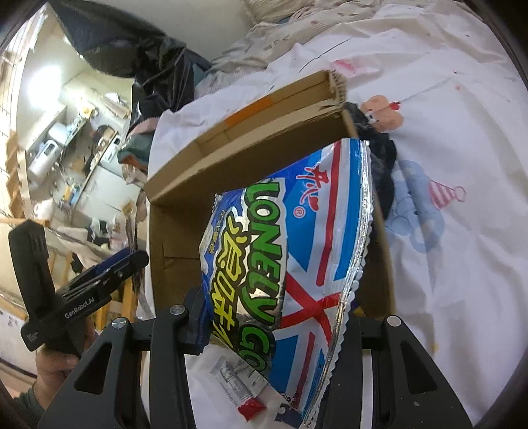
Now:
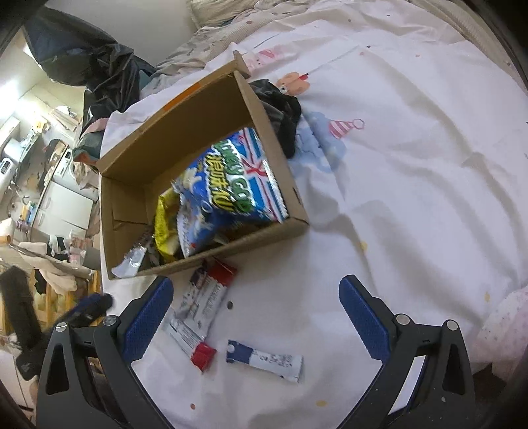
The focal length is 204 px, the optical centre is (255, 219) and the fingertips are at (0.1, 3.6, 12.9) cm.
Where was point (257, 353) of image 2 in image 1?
[305, 422]
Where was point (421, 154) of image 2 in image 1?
[509, 247]
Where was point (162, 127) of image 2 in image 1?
[232, 165]
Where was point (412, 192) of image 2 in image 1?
[493, 296]
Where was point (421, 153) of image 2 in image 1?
[510, 246]
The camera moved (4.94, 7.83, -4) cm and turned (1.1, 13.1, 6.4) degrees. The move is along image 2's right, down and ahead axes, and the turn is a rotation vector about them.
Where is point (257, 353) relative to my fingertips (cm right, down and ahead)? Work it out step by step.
Same point in image 1: (305, 422)
Lens distortion: too large to triangulate
Estimated depth ≈ 18.4 cm
Right of the camera ≈ 0.1 cm
Down from the camera ≈ 14.3 cm
From the fingertips = (right, down, depth) − fingertips = (0.1, 14.3, 18.4) − (0.1, 3.6, 12.9) = (0.0, 10.7, 5.5) cm
Would the fingertips close on that exact spot? no
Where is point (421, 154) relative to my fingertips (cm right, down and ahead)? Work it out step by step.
Same point in image 1: (509, 247)
Lens distortion: too large to triangulate
Estimated depth ≈ 16.9 cm
Right of the camera ≈ 19.2 cm
Down from the camera ≈ -7.5 cm
From the fingertips = (right, down, depth) − fingertips = (19.2, -7.5, 16.9) − (0.1, 3.6, 12.9) = (19.1, -11.1, 4.0) cm
Would the fingertips close on that exact spot? no
